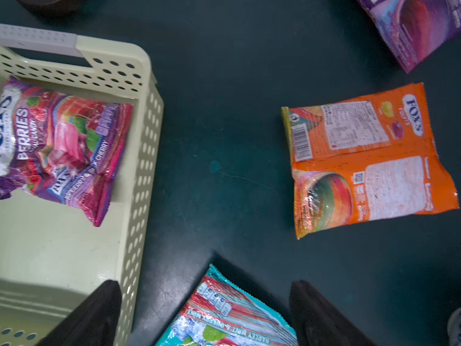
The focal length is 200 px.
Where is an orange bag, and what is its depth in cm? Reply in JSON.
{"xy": [369, 172], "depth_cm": 22.1}
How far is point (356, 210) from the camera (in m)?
0.220
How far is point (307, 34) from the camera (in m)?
0.250
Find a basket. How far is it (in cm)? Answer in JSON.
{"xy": [6, 262], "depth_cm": 24.8}
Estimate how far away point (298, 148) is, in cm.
22.4
